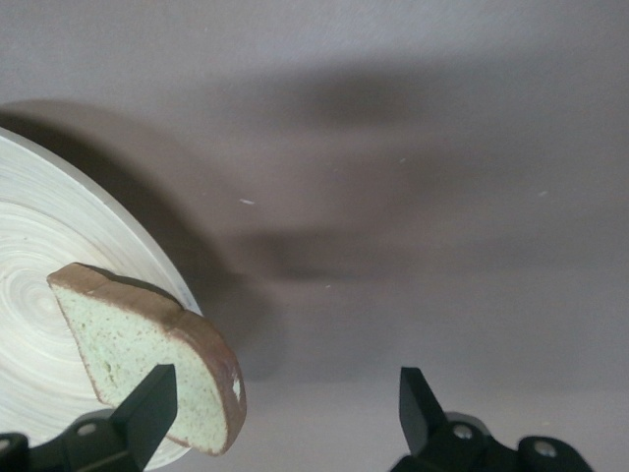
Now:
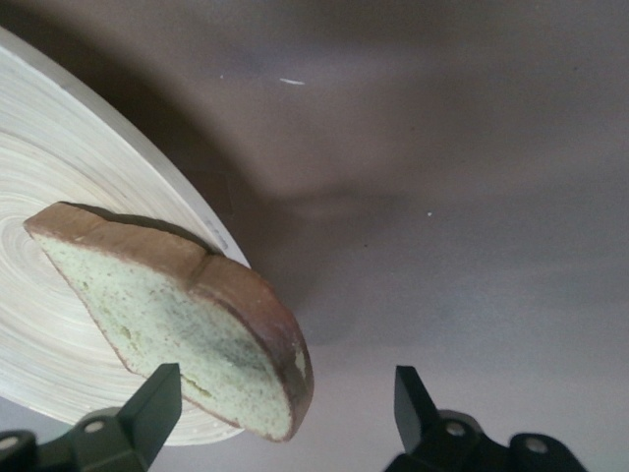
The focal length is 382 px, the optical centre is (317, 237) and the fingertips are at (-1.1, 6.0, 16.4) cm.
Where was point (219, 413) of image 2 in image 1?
[173, 434]
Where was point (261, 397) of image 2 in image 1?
[207, 415]
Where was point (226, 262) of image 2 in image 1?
[194, 315]
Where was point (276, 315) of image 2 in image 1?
[223, 353]
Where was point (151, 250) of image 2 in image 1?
[144, 304]
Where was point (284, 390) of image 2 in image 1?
[223, 408]
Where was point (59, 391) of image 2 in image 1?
[21, 422]
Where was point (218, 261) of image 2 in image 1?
[189, 314]
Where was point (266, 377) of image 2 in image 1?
[212, 398]
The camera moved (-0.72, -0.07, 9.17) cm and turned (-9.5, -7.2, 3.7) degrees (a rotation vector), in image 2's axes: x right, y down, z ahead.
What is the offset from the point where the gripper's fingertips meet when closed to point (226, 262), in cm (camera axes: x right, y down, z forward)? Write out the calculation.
Same point in image 1: (194, 315)
Lens distortion: small, but the shift is too small to rely on once the turn is undone
Estimated depth ≈ 14.5 cm
Right of the camera = (x − centre x) × depth / focal length = (226 − 317) × 14.5 / 382 = -3.5 cm
Down from the camera = (y − centre y) × depth / focal length = (262 − 237) × 14.5 / 382 = 0.9 cm
Offset = (right, down, depth) − fingertips = (-3.5, 0.9, 14.5) − (-1.1, 6.0, 16.4) = (-2.4, -5.1, -1.9) cm
Would closing now pinch that exact spot? no
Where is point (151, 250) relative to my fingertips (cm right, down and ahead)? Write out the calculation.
Same point in image 1: (144, 304)
Lens distortion: small
Corrected for the turn = (144, 304) rotated by (9.5, 7.2, -3.7) degrees = (204, 247)
Disparity in x = 204 − 151 = 53 px
Pixels from centre = 204 − 317 = -113 px
Depth = (focal length × move right − pixels from centre × move ahead) / disparity = (382 × (-0.72) − (-113) × 9.17) / 53 = (-275.04 − (-1036.21)) / 53 = 761.17 / 53 = 14.4 cm
Right of the camera = (x − centre x) × depth / focal length = (151 − 317) × 14.4 / 382 = -6.3 cm
Down from the camera = (y − centre y) × depth / focal length = (250 − 237) × 14.4 / 382 = 0.5 cm
Offset = (right, down, depth) − fingertips = (-6.3, 0.5, 14.4) − (-1.1, 6.0, 16.4) = (-5.2, -5.5, -2.0) cm
Would closing now pinch that exact spot? no
